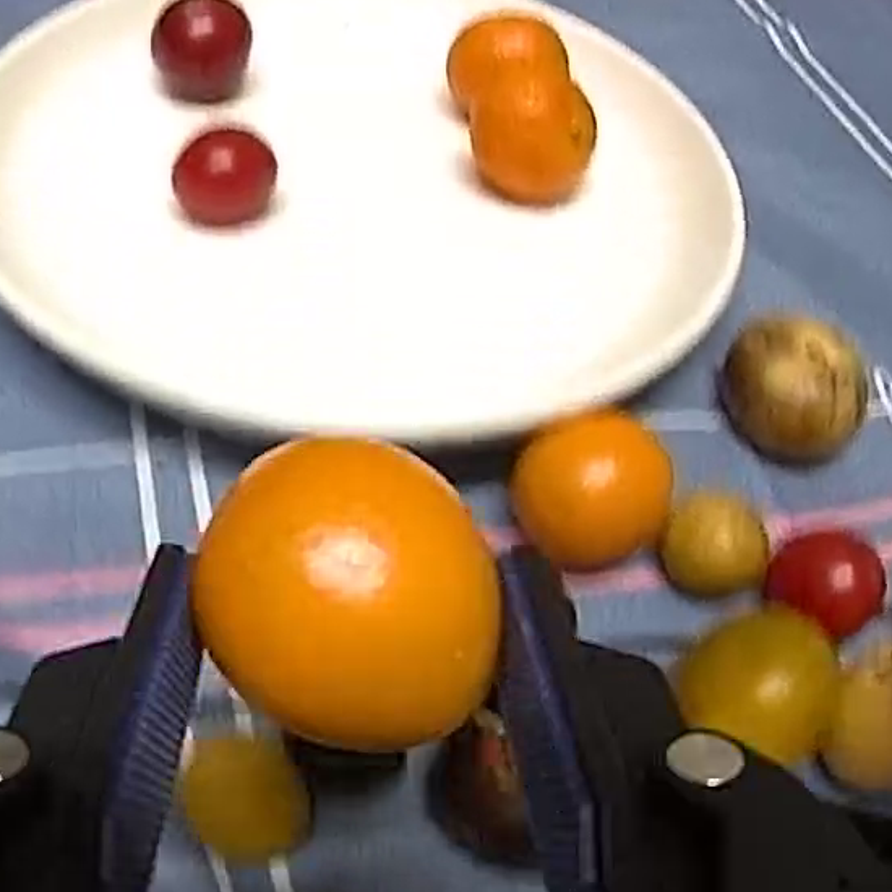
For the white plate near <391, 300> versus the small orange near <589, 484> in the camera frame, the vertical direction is up.
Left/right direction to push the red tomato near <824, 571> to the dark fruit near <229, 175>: left.
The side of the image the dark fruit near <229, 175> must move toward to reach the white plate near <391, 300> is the right.
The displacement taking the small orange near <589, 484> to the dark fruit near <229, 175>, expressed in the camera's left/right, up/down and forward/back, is 9.1 cm to the left, 8.1 cm up and 7.5 cm forward.
